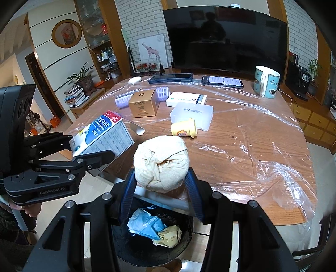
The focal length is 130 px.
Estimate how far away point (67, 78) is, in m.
1.255
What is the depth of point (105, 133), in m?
0.139
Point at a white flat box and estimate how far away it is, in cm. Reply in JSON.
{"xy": [185, 99], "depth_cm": 29.9}
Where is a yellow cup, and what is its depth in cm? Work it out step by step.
Pixel: (185, 129)
Edge pixels: (171, 133), (196, 127)
Apparent span = sqrt((196 - 171)^2 + (133 - 127)^2) = 26 px
Actual span ≈ 4.6 cm
Depth = focal length * actual span / apparent span = 130 * 4.6 / 26 = 23.0 cm
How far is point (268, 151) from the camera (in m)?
0.174
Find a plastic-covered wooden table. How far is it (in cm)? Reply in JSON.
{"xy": [241, 146], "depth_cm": 19.6}
